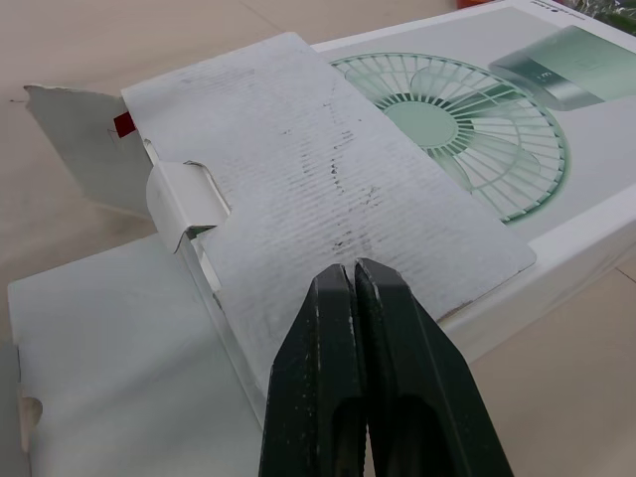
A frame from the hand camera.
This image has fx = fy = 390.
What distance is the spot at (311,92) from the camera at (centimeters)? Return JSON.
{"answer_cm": 15.0}

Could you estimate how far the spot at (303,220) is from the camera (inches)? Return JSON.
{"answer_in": 4.5}

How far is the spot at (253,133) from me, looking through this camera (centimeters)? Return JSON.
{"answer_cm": 13.4}

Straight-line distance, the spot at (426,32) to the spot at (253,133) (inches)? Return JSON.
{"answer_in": 4.5}

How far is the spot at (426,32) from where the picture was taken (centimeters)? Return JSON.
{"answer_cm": 18.9}

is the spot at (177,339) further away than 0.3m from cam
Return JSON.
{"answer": false}

